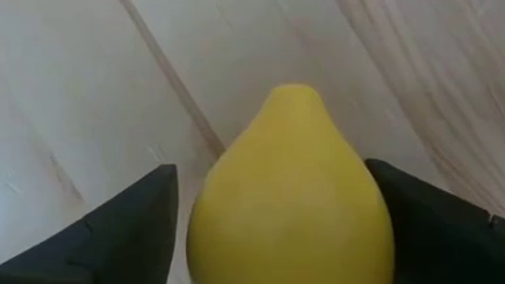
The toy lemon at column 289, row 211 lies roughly 3.1 cm from the fingertips.
